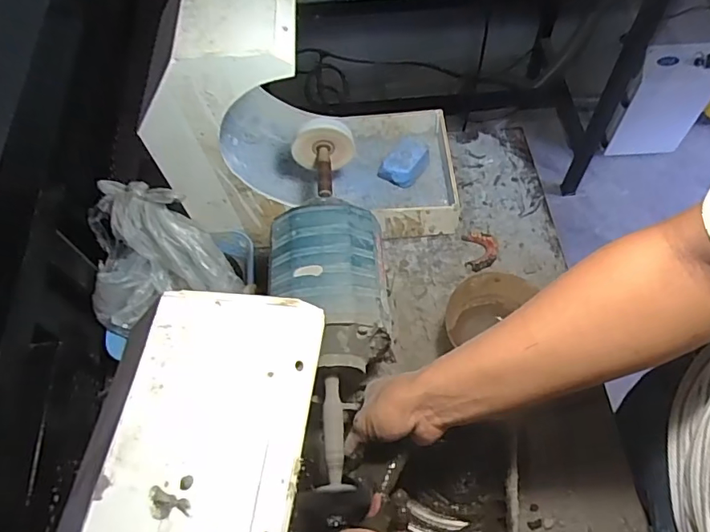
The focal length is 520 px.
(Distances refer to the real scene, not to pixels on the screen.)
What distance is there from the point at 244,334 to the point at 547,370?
0.244 metres

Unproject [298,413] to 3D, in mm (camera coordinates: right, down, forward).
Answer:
(-36, 94, 331)

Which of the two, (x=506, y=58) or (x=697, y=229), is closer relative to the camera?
(x=697, y=229)

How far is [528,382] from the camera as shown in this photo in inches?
16.66

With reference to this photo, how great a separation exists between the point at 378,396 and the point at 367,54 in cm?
149.3

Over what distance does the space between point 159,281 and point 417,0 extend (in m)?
0.766

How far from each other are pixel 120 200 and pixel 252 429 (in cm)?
42.6

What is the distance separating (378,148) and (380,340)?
408mm

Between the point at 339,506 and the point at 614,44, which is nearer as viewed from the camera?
the point at 339,506

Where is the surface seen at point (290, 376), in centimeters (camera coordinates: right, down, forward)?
(-4.1, 7.2, 33.6)

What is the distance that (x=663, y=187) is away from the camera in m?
1.573

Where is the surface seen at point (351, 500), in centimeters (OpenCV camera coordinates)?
(-0.2, 21.2, 46.8)

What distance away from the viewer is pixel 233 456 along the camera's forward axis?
310 mm

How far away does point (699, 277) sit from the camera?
362mm

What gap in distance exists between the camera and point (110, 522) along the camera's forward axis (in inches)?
11.63

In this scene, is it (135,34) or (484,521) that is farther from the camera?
(135,34)

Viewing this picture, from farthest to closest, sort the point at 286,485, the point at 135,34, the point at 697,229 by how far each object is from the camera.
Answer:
the point at 135,34 > the point at 697,229 > the point at 286,485

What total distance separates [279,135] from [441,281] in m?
0.344

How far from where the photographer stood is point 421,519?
0.571 m

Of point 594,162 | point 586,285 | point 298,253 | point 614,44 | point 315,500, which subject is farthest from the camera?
point 594,162

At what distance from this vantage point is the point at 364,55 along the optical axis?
68.29 inches

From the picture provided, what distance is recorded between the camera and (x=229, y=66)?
19.06 inches

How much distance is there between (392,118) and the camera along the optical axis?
0.793 m
